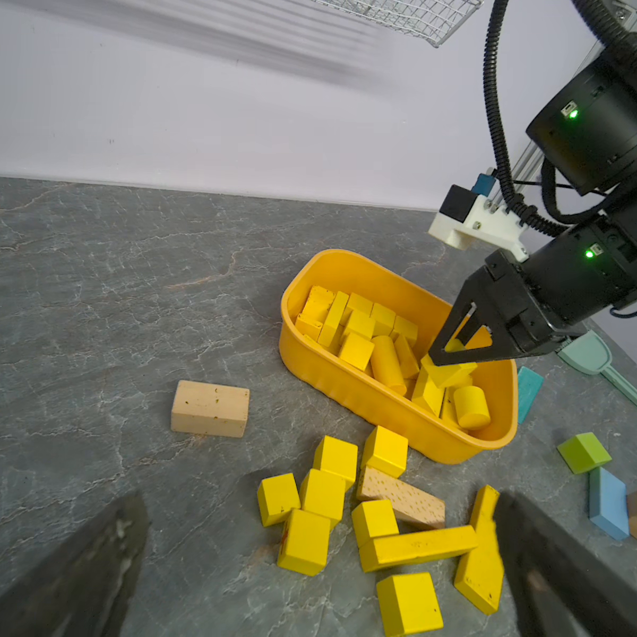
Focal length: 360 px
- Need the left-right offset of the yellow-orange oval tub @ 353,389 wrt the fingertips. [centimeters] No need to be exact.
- 4 centimeters to the right
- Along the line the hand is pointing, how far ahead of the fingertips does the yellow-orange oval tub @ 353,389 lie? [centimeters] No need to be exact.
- 20 centimeters
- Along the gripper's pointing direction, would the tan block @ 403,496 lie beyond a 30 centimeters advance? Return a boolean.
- false
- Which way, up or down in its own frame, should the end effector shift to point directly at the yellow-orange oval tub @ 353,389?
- down
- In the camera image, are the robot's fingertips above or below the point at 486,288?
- below
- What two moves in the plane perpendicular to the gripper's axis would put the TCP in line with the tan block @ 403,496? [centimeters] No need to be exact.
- 8 centimeters to the right, 18 centimeters down
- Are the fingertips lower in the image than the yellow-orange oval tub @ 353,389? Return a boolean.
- true
